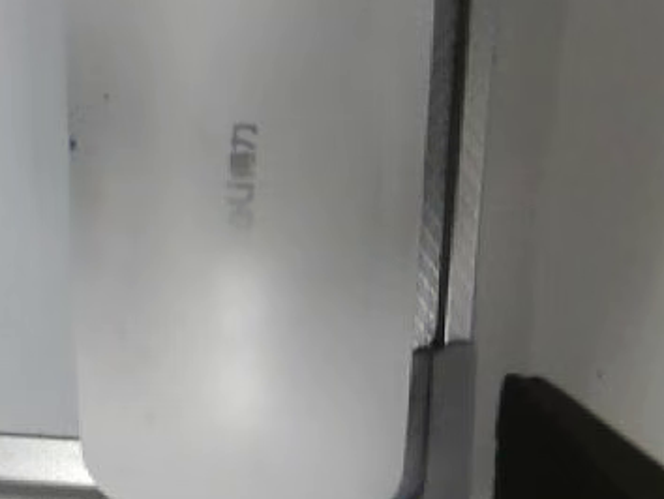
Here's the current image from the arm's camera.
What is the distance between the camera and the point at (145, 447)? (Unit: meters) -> 0.179 meters
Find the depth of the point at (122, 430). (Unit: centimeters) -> 17.8 centimeters
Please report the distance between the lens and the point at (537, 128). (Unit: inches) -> 7.8 inches
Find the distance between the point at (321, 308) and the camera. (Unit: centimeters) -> 17.2 centimeters
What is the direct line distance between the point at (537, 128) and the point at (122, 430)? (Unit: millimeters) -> 105 millimeters
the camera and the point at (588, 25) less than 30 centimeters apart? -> yes
